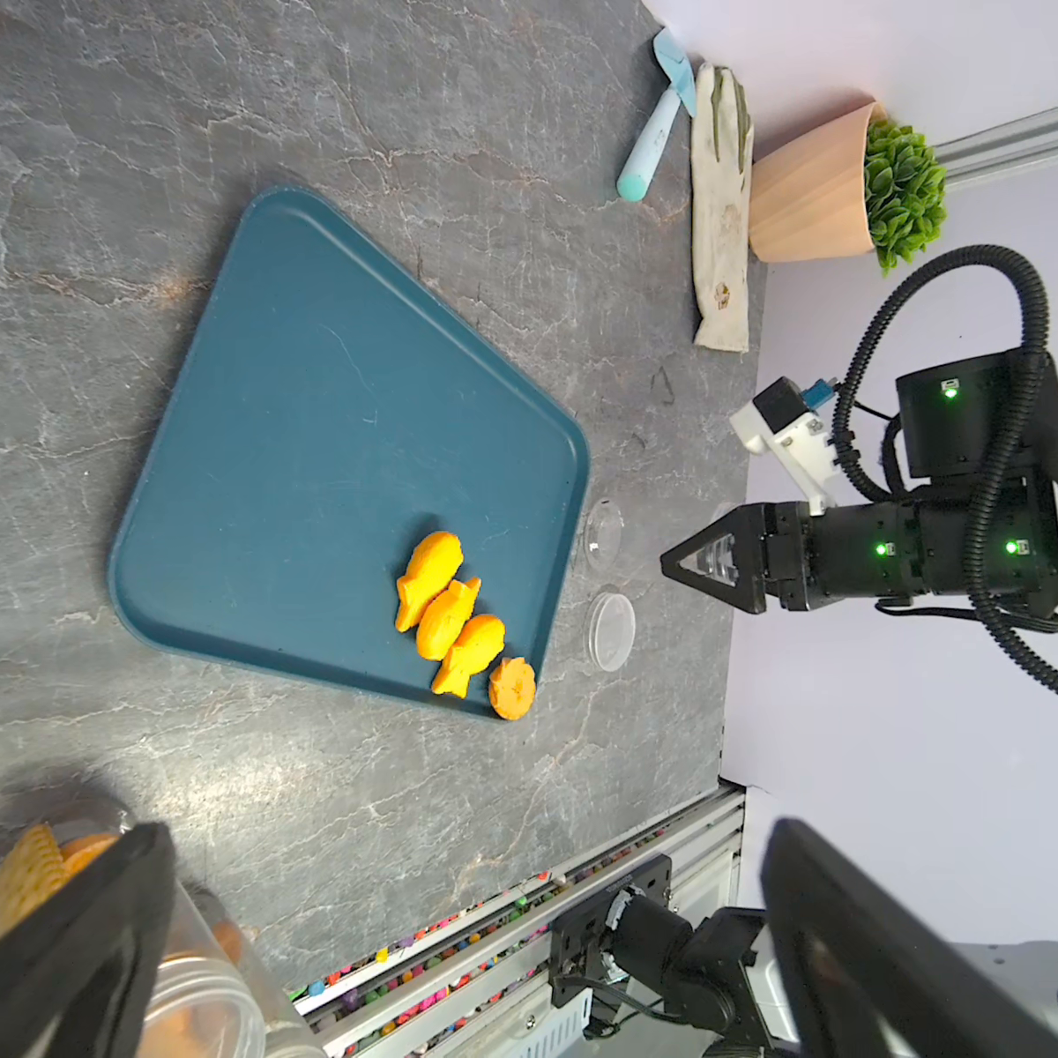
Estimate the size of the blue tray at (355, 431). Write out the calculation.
Physical size ≈ 21.9 cm
Opposite edges: (300, 676), (443, 304)
Apparent size = √((443 - 300)² + (676 - 304)²) = 399 px
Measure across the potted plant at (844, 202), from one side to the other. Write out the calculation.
Physical size ≈ 12.9 cm
Opposite edges: (806, 133), (871, 251)
Apparent size = √((871 - 806)² + (251 - 133)²) = 135 px
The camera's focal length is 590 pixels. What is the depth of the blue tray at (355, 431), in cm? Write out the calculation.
Depth = focal length × physical size / apparent size = 590 × 21.9 / 399 = 32.4 cm
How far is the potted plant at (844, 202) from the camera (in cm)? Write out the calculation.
Depth = focal length × physical size / apparent size = 590 × 12.9 / 135 = 56.4 cm
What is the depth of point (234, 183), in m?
0.281
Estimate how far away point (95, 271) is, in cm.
24.4
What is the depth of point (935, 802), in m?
0.640
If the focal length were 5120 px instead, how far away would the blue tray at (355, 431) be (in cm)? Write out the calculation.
Depth = focal length × physical size / apparent size = 5120 × 21.9 / 399 = 281.0 cm
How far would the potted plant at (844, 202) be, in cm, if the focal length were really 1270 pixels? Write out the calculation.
Depth = focal length × physical size / apparent size = 1270 × 12.9 / 135 = 121.4 cm
